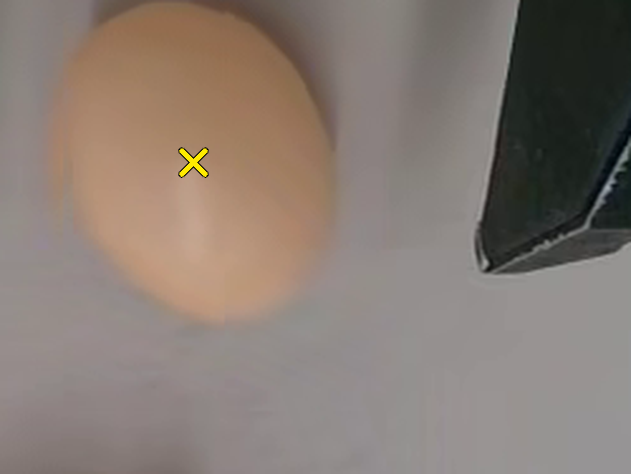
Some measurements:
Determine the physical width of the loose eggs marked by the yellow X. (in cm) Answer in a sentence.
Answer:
The width of the loose eggs marked by the yellow X is 3.6 cm.
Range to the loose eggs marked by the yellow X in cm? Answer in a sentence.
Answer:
The estimated depth of the loose eggs marked by the yellow X from the camera is 12.6 cm.
